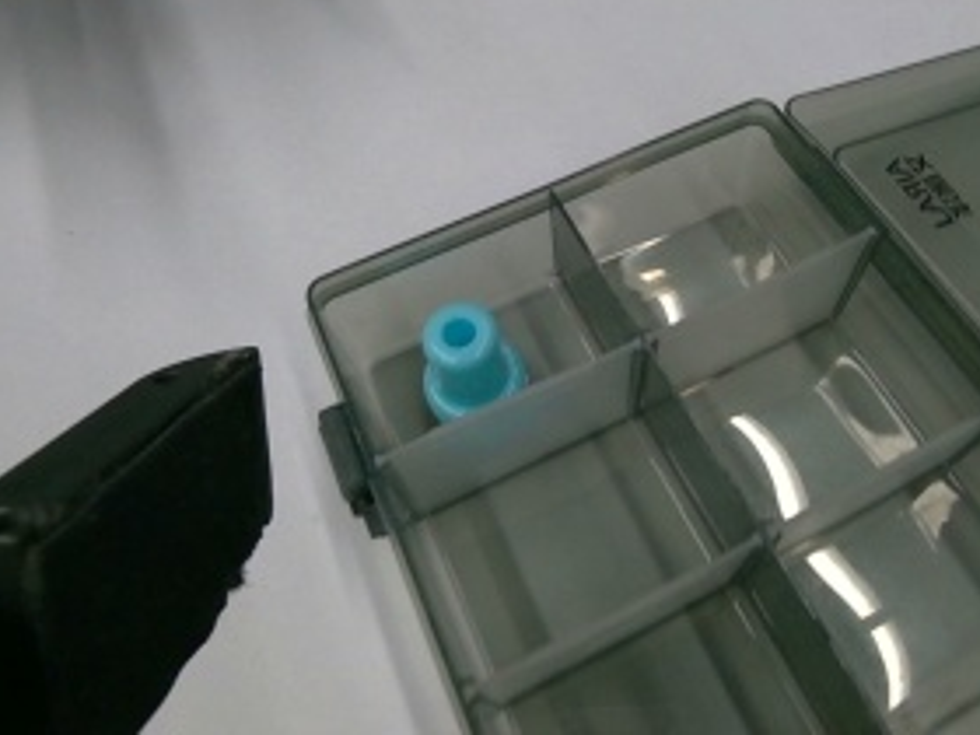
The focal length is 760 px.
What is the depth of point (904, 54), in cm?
26.8
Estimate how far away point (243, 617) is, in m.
0.183
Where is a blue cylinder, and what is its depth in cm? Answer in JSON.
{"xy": [474, 362], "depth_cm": 17.2}
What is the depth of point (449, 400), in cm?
18.3
